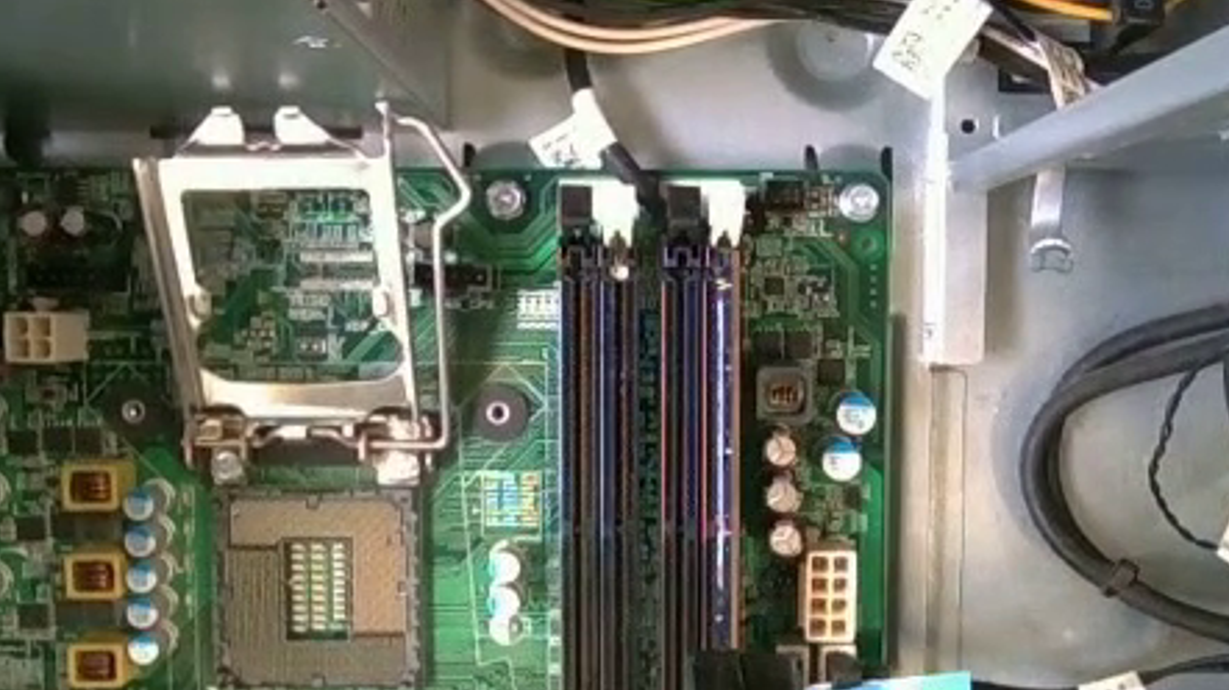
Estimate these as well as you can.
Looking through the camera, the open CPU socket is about 22.6 cm away.
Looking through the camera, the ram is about 21.6 cm away.
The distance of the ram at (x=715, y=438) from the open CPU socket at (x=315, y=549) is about 8.6 cm.
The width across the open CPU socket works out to 4.0 cm.
